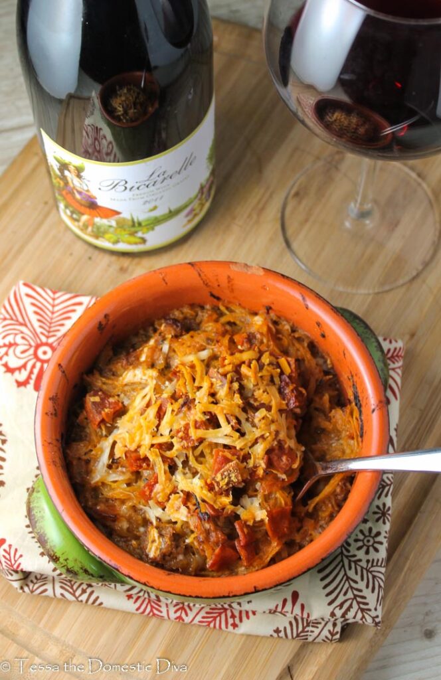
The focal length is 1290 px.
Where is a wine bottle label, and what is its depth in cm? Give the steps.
Pixel: (135, 191)
Opposite edges: (56, 202), (213, 180)
Apparent size = sqrt((213 - 56)^2 + (202 - 180)^2) = 159 px
Real size: about 7.6 cm
Distance = focal length * real size / apparent size = 1290 * 7.6 / 159 = 61.7 cm
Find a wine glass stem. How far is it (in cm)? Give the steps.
Pixel: (364, 193)
Opposite edges: (359, 221), (369, 159)
Apparent size = sqrt((369 - 359)^2 + (221 - 159)^2) = 63 px
Real size: about 3.3 cm
Distance = focal length * real size / apparent size = 1290 * 3.3 / 63 = 67.6 cm
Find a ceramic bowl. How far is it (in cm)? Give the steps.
Pixel: (121, 324)
Opposite edges: (42, 544), (331, 305)
Apparent size = sqrt((331 - 42)^2 + (544 - 305)^2) = 375 px
Real size: about 16.3 cm
Distance = focal length * real size / apparent size = 1290 * 16.3 / 375 = 56.1 cm
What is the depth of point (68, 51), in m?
0.576
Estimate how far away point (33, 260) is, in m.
0.665
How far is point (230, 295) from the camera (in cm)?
58.4
